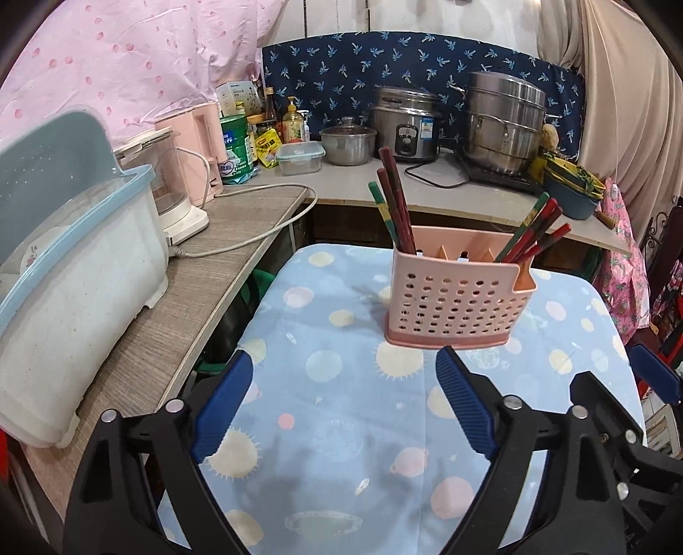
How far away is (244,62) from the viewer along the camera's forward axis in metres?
0.74

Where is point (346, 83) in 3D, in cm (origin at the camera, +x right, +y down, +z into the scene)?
(1.6, -80.9, 88.1)

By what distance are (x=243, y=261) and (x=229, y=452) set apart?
272 mm

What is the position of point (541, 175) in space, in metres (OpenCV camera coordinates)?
(0.689, -0.351, 0.662)

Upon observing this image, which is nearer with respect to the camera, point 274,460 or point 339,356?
point 274,460

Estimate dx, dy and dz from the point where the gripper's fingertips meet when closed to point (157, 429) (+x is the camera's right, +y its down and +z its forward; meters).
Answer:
(-0.052, 0.008, -0.080)

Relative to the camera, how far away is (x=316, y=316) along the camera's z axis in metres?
0.38

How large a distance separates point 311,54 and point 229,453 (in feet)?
4.15

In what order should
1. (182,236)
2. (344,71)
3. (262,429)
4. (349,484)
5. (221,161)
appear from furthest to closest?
(344,71) → (221,161) → (182,236) → (262,429) → (349,484)

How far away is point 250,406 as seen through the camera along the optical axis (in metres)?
0.27

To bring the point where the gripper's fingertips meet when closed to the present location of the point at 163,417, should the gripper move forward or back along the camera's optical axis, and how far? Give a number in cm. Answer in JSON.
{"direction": "back", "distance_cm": 7.5}

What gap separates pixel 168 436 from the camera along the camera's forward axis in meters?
0.05

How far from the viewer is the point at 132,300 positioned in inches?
9.82

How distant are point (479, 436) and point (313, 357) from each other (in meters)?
0.28

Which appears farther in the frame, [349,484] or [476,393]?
[349,484]

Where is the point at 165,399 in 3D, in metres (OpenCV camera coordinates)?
(-0.187, 0.130, 0.208)

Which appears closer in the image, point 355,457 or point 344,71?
point 355,457

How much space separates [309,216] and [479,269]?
1.996 feet

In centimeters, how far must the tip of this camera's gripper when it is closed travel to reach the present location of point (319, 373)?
19.9

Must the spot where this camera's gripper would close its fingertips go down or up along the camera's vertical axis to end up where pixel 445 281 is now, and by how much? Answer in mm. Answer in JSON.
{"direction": "up", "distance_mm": 30}

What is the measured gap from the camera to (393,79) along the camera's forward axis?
2.698ft

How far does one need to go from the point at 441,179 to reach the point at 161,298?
0.75 metres

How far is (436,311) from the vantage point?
0.29m

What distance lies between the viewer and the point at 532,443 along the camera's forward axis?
46 millimetres

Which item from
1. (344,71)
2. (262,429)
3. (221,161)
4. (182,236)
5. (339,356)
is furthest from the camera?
(344,71)

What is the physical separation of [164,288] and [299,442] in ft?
0.95

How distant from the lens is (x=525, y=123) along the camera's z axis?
1.733ft
